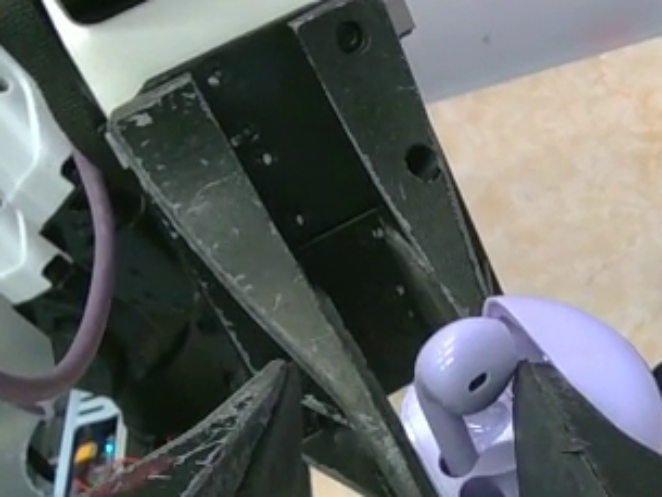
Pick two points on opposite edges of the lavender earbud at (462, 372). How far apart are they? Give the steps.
Physical span ≈ 2.2 cm
Endpoints: (434, 435), (487, 318)
Span in the image = √((487 − 434)² + (435 − 318)²) = 128 px
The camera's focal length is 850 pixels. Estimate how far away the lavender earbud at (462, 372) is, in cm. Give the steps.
Depth = focal length × physical span / span in the image = 850 × 2.2 / 128 = 14.6 cm
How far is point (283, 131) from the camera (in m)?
0.20
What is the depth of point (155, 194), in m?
0.18
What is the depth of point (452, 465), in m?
0.14
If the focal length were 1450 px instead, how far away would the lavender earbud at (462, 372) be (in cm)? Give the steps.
Depth = focal length × physical span / span in the image = 1450 × 2.2 / 128 = 24.9 cm
